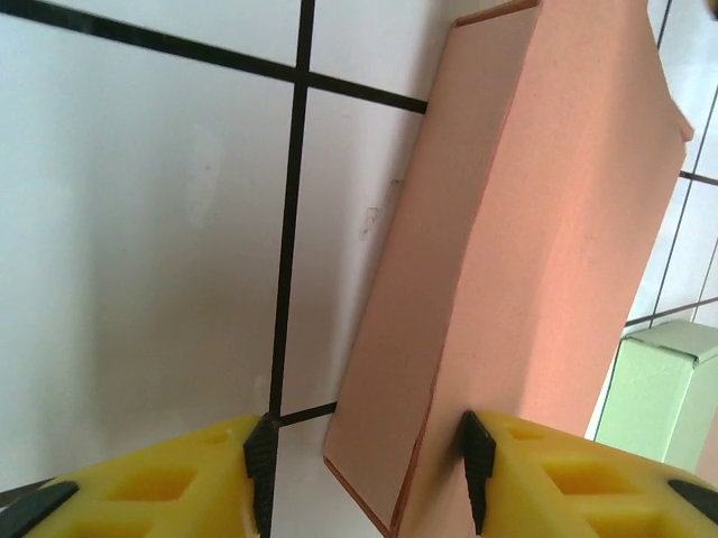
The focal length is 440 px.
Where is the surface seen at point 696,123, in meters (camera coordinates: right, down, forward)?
(0.212, -0.094, 0.276)

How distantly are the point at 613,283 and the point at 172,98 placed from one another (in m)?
0.152

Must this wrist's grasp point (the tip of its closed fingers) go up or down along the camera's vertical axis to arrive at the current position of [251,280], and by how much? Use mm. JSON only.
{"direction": "up", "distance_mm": 33}

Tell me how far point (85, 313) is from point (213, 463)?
0.050 m

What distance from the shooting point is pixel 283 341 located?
13.0 centimetres

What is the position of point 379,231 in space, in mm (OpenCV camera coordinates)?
(7, -13, 141)

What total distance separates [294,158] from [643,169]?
116 millimetres

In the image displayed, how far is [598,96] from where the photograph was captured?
115 millimetres

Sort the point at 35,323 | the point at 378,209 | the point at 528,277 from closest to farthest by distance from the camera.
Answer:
the point at 35,323 < the point at 528,277 < the point at 378,209

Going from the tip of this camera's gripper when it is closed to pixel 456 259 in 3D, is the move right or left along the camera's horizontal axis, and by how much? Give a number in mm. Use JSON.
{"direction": "right", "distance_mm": 22}

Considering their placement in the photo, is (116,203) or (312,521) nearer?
(116,203)

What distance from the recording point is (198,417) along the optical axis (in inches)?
4.68

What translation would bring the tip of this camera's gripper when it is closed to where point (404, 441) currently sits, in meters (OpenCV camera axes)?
(0.010, 0.008, 0.019)

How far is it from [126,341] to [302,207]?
0.181ft

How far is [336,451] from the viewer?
0.143m

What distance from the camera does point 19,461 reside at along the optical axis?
95 mm

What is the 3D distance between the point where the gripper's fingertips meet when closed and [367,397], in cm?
4.0

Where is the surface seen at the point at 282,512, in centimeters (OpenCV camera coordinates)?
(-2.5, 8.0, 14.7)

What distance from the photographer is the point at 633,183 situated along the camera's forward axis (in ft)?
0.473

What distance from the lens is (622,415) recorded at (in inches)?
11.51

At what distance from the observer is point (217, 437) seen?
3.11 inches

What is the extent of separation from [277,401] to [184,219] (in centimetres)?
6.2

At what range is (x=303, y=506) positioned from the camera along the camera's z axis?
0.152m

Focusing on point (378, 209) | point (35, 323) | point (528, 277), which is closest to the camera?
point (35, 323)

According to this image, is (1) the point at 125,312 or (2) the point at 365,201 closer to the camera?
(1) the point at 125,312

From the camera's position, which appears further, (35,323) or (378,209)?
(378,209)

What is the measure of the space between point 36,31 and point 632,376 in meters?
0.332
